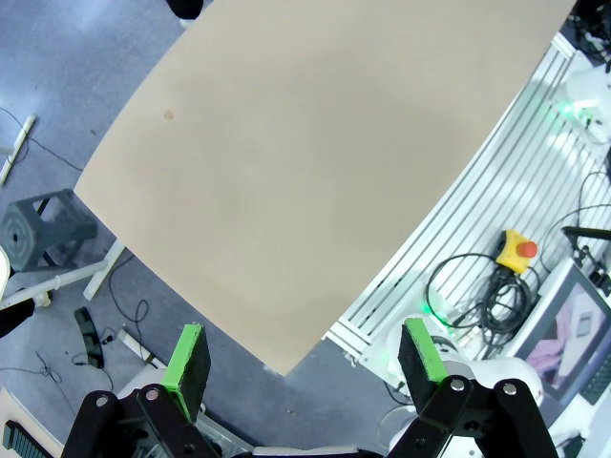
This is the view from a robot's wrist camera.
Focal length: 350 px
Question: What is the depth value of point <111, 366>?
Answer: 64.5 in

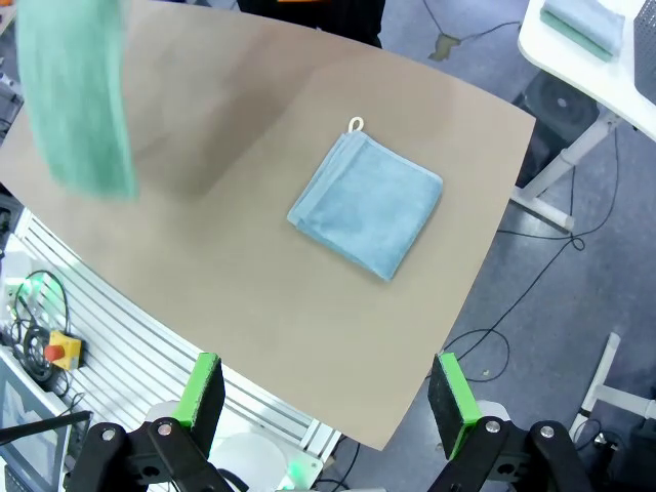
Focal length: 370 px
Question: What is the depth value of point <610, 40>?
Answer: 19.7 in

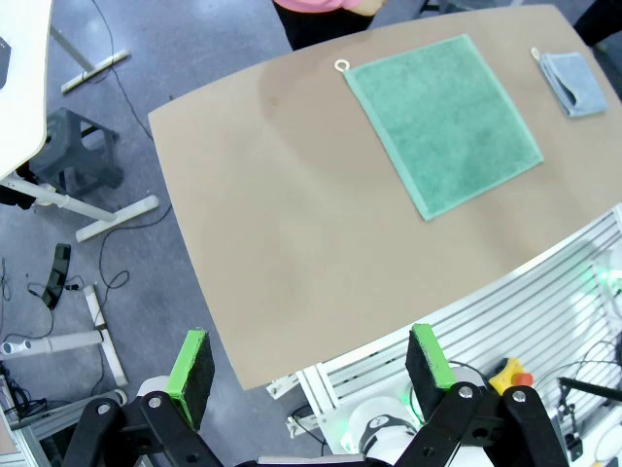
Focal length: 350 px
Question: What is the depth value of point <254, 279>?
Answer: 24.5 in

